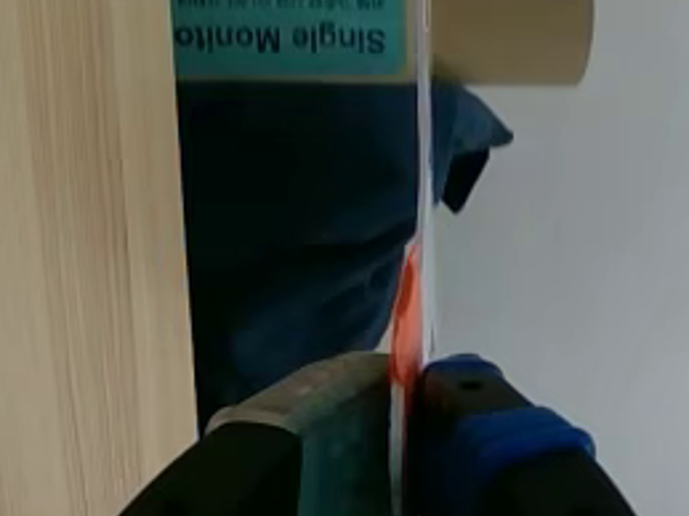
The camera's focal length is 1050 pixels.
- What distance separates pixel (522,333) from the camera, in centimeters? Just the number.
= 180
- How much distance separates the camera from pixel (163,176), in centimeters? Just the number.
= 50
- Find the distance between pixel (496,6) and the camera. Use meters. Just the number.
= 0.61
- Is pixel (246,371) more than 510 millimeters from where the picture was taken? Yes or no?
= Yes
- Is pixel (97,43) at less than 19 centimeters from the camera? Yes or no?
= No
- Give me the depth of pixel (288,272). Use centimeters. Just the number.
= 61
